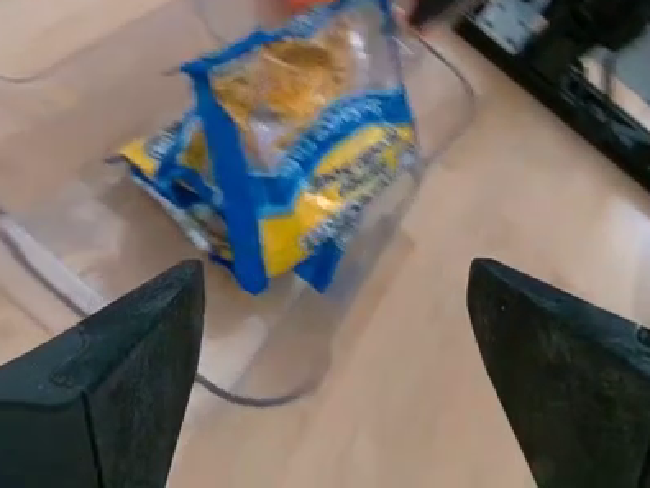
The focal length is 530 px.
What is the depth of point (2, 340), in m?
0.245
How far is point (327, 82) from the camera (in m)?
0.264
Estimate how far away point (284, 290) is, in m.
0.320
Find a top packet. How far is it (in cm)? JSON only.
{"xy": [304, 110], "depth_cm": 25.8}
